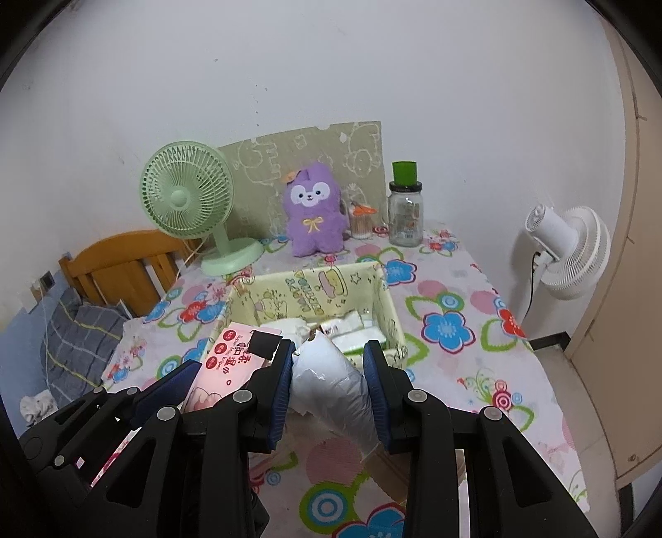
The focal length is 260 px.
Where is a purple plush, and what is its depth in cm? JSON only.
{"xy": [311, 200], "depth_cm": 54.2}
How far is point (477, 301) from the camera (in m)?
0.370
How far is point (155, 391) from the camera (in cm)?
9.8
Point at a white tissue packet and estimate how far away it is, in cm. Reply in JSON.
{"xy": [329, 389], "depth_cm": 9.7}
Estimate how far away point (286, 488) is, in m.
0.188
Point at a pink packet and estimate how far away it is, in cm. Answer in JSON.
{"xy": [228, 365], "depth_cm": 12.9}
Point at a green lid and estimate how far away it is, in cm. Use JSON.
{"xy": [403, 169], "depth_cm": 46.2}
